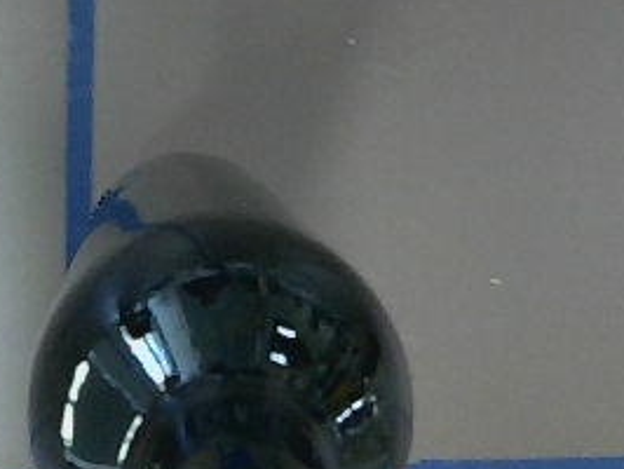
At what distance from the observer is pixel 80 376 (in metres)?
0.195

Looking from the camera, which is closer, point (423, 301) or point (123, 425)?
point (123, 425)

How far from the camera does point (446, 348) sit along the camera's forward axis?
1.462ft

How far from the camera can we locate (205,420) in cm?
17.6

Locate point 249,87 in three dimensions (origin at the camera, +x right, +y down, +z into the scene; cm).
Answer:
(-2.3, -5.4, 39.8)

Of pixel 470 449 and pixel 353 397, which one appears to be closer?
pixel 353 397

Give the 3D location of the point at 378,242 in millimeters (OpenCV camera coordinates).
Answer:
(25, 3, 427)

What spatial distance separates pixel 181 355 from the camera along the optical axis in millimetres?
188

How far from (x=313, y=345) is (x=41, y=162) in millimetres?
222

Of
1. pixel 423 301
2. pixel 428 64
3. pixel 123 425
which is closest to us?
pixel 123 425

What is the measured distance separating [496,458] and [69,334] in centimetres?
29.9

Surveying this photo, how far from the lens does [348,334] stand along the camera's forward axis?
0.661ft

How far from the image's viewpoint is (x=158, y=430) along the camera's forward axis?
182mm

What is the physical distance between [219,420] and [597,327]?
0.309m

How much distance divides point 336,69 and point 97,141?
92mm

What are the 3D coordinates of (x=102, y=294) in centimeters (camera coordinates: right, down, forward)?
(-3.9, 1.1, 20.0)

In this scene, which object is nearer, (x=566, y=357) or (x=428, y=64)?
(x=428, y=64)

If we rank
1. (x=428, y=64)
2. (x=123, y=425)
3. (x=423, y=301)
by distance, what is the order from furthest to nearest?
(x=423, y=301) > (x=428, y=64) > (x=123, y=425)

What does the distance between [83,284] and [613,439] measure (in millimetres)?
323

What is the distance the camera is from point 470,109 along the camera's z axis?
41.9cm

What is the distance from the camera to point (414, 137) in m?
0.418

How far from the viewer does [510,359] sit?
0.453 m
